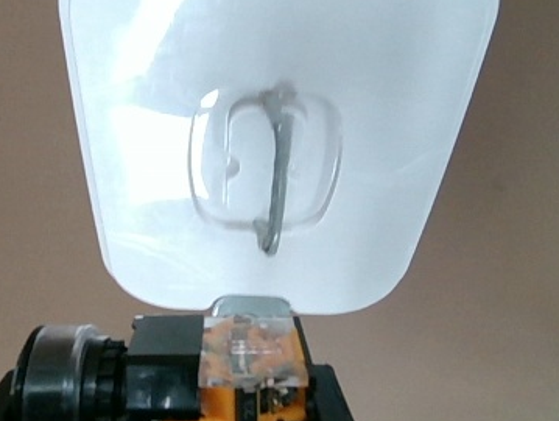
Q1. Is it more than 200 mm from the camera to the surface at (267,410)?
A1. No.

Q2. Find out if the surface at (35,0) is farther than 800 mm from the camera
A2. No.

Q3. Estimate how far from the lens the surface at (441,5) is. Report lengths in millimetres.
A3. About 323 mm.

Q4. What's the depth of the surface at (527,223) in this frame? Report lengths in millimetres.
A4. About 683 mm.

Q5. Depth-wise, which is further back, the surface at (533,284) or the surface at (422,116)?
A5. The surface at (533,284).

